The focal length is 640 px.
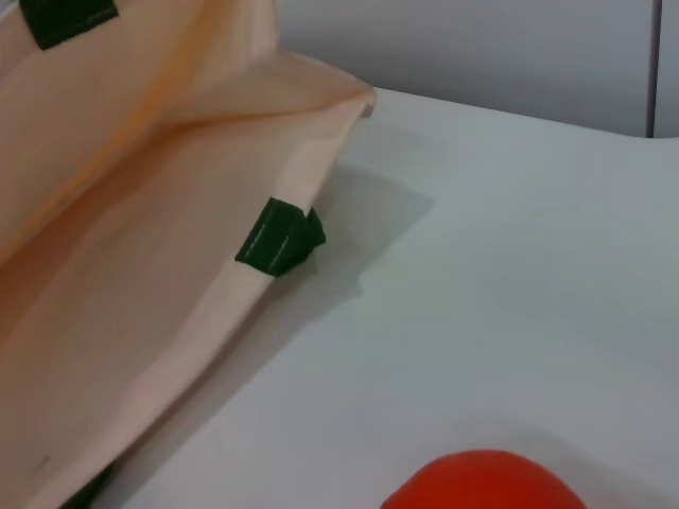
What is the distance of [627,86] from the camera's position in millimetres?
380

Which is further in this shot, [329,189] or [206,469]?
[329,189]

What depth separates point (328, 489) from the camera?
0.886 ft

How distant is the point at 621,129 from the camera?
0.404m

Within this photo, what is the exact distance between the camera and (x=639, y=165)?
1.113ft

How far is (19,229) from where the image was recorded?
0.353m

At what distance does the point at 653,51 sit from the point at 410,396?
23.4cm

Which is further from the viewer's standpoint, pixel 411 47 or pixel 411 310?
pixel 411 47

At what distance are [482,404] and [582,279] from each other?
79 mm

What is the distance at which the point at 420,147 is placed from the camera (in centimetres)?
39.9

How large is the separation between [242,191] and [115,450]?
0.475 ft

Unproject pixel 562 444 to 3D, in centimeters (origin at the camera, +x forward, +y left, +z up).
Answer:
(25.2, -8.4, -7.3)

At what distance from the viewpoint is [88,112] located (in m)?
0.334

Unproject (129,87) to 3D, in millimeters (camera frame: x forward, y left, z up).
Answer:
(342, 115, 89)

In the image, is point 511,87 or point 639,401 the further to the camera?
point 511,87

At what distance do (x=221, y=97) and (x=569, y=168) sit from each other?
19.4cm

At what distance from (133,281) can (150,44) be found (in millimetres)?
129

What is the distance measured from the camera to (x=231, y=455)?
11.58 inches

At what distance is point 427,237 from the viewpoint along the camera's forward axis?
13.62 inches

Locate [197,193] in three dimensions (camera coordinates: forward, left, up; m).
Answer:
(0.368, 0.085, 0.036)

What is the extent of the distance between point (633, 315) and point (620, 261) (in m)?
0.032
